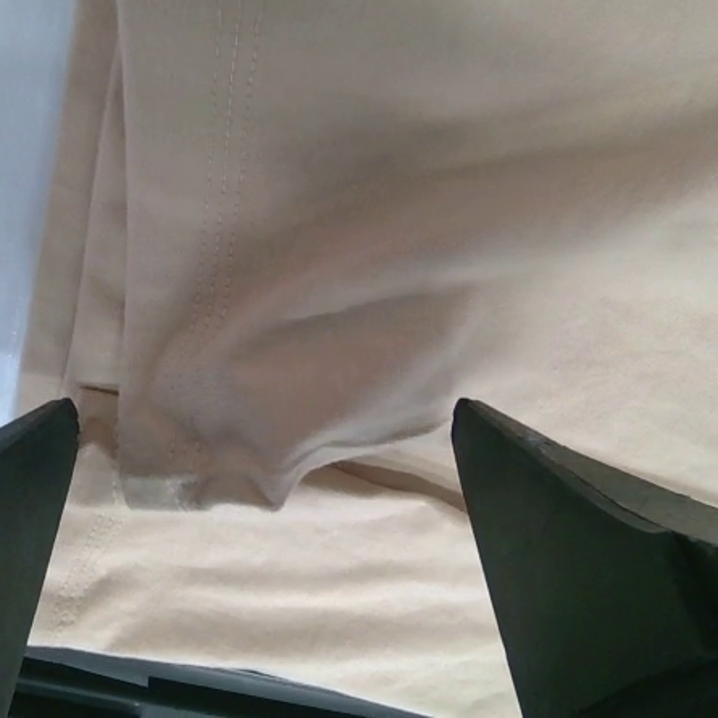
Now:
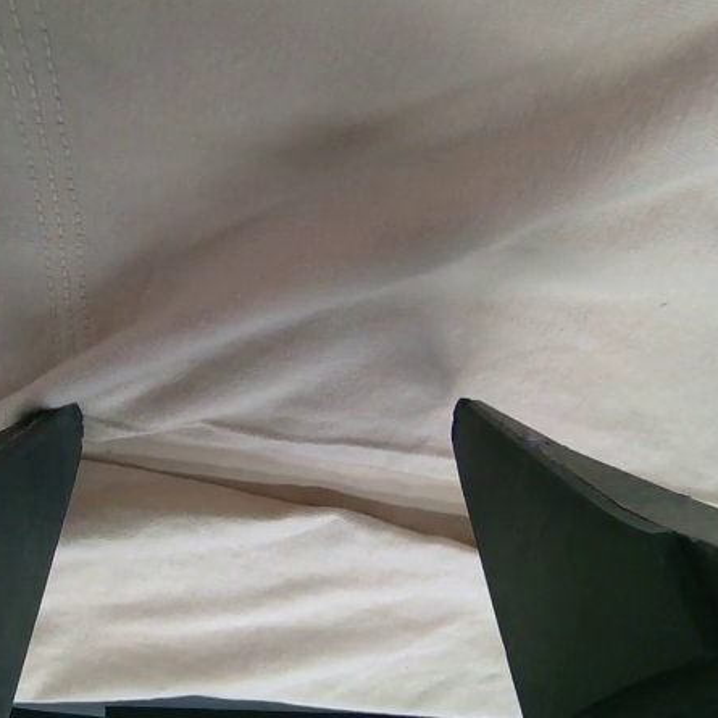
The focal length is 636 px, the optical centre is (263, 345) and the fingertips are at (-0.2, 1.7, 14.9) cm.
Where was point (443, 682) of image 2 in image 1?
[499, 693]
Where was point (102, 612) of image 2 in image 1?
[180, 573]
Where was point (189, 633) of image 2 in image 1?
[260, 605]
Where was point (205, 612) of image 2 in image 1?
[279, 586]
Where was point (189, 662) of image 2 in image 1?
[256, 635]
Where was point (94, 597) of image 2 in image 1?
[176, 557]
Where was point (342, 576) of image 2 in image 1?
[420, 567]
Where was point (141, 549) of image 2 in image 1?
[228, 513]
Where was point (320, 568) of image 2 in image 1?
[398, 556]
